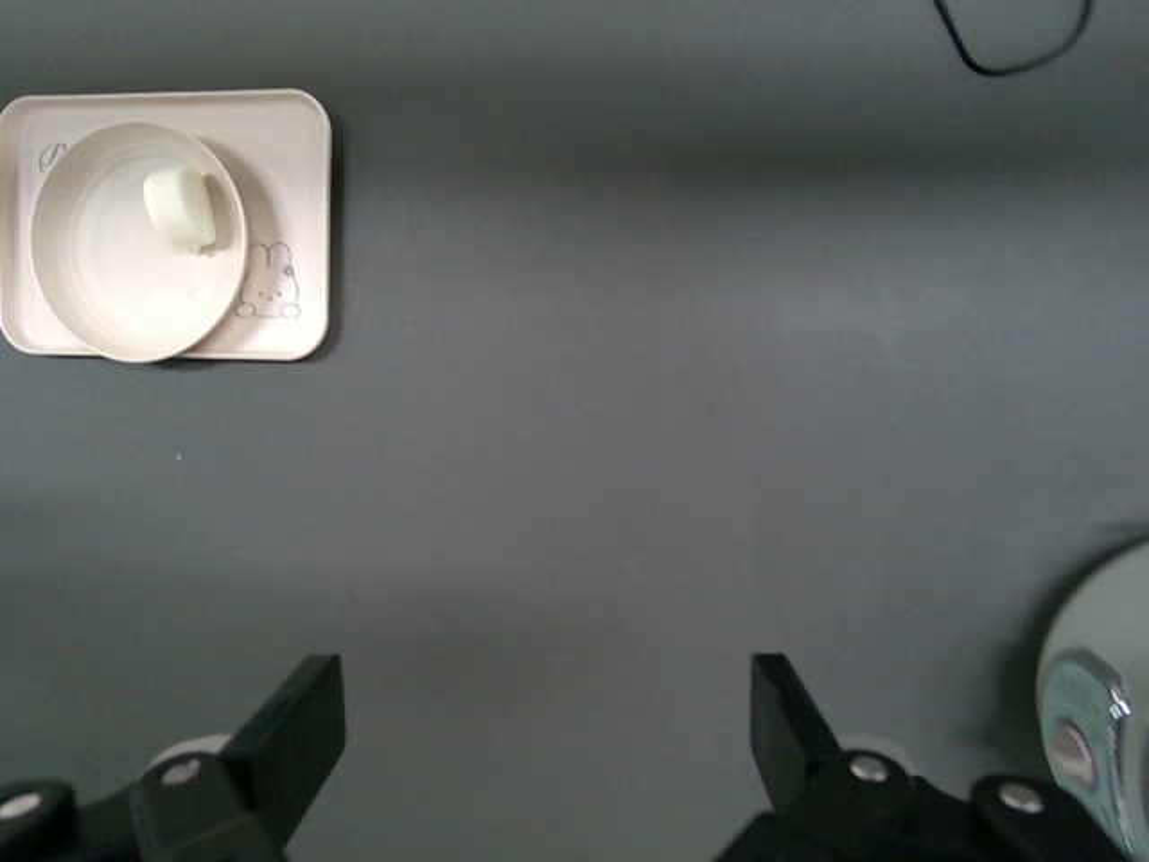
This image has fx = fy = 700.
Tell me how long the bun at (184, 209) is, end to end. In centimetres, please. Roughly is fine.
6 cm
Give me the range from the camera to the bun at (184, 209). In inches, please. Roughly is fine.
22 in
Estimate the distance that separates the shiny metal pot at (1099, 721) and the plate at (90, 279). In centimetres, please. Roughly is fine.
83 cm
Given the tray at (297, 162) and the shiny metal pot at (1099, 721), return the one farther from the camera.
the tray
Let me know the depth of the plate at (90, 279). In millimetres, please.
607 mm
